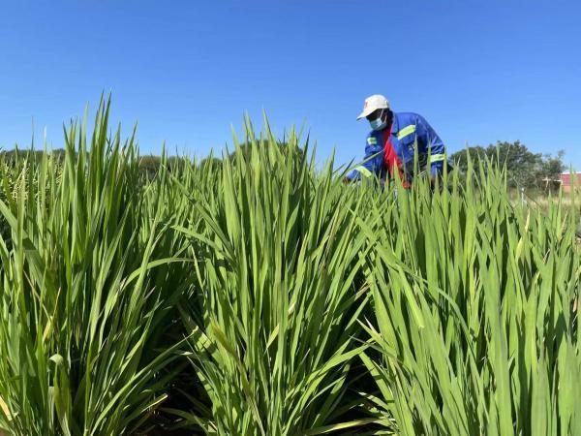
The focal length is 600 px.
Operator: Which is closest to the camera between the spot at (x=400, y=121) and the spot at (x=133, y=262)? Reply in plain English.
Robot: The spot at (x=133, y=262), it seems.
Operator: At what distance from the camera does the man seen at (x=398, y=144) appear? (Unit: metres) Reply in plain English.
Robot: The camera is 4.68 m from the man seen at (x=398, y=144).
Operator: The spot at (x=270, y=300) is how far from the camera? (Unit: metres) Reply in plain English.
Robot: It's roughly 2.35 m from the lens.
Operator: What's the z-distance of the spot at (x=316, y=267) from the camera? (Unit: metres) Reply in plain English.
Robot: That's 2.38 m.
